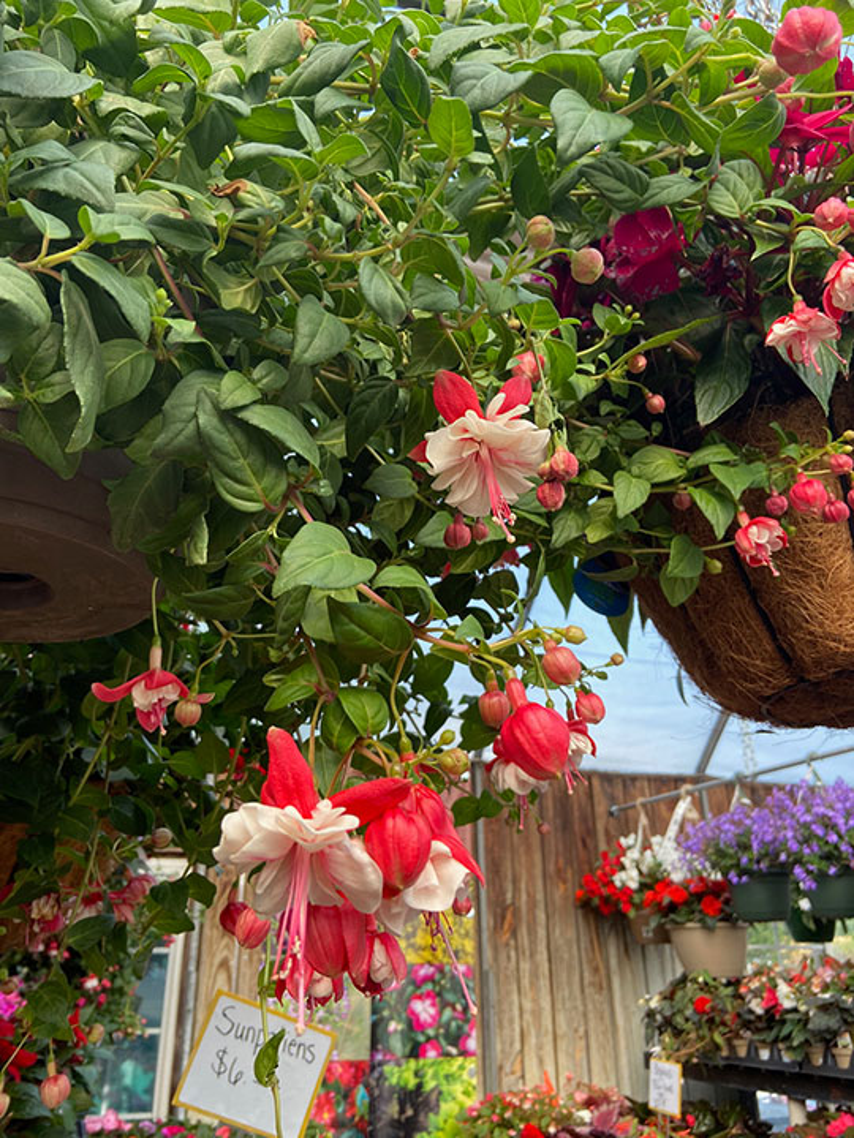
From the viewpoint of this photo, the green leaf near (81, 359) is 536 millimeters away.
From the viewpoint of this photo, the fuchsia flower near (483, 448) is 573 millimeters away.
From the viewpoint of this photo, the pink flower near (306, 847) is 517 millimeters away.
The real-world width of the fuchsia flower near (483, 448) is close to 53 millimeters.
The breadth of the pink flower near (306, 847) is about 53 millimeters.
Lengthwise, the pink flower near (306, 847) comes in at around 104 millimeters.
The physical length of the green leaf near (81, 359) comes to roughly 64 millimeters.
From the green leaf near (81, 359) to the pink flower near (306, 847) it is 199 millimeters.
